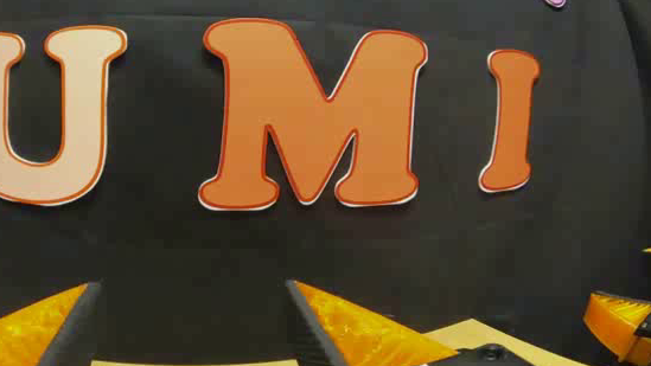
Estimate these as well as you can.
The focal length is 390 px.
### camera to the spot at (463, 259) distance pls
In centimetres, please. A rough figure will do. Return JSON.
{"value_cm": 75}

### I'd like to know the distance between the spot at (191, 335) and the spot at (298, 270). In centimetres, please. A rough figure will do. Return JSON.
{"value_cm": 24}

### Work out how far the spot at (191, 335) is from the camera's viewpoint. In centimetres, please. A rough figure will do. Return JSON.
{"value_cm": 62}

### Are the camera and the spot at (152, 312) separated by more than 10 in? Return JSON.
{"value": true}

